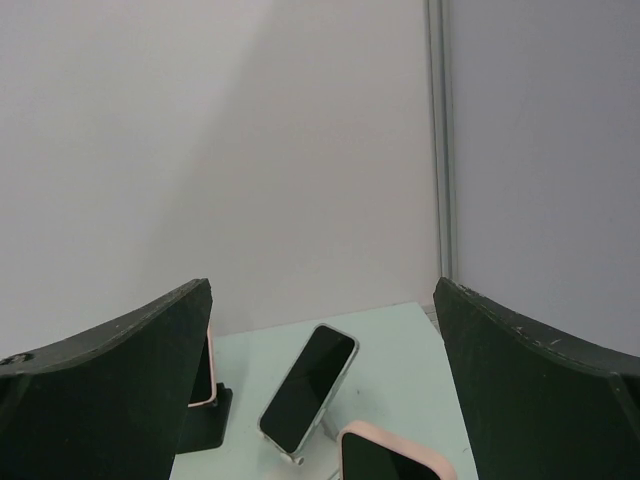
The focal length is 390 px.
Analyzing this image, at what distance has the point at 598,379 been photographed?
6.0 cm

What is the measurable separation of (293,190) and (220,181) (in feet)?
0.437

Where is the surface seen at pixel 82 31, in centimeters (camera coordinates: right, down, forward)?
(-37.9, -33.2, 60.5)

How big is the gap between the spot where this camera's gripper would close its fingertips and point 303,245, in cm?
61.8

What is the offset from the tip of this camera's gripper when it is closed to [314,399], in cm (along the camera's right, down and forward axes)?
(-1.0, 16.3, 29.8)

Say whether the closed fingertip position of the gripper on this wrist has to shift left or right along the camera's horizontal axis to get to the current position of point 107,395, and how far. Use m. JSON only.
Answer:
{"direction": "left", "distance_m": 0.044}

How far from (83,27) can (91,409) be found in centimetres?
72.5

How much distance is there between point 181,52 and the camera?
0.630m

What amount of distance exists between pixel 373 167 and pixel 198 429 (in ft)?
1.714

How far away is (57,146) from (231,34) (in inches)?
13.83

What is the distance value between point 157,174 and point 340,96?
0.351 meters

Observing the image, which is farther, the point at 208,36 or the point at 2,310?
the point at 2,310

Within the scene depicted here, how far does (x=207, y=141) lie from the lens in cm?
68.2

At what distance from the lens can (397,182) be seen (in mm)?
743

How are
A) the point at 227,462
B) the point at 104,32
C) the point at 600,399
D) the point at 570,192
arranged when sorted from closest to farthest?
the point at 600,399 → the point at 570,192 → the point at 227,462 → the point at 104,32

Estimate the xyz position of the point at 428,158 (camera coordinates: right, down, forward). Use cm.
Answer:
(19.5, -15.9, 73.2)

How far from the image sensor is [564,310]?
1.618ft

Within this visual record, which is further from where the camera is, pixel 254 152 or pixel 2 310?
pixel 2 310

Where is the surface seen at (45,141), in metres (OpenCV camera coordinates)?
(-0.472, -0.172, 0.654)

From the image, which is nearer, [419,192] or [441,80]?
[441,80]

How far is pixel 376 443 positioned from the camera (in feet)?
0.705

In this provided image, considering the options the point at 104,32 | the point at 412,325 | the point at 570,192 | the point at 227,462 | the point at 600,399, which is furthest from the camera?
the point at 412,325

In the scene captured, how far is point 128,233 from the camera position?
72.3 cm

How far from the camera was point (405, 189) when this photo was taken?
0.749 metres

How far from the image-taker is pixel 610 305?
419 mm

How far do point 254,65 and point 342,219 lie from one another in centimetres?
31.2

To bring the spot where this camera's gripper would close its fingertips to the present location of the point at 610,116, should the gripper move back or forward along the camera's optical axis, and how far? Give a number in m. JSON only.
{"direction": "forward", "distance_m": 0.226}
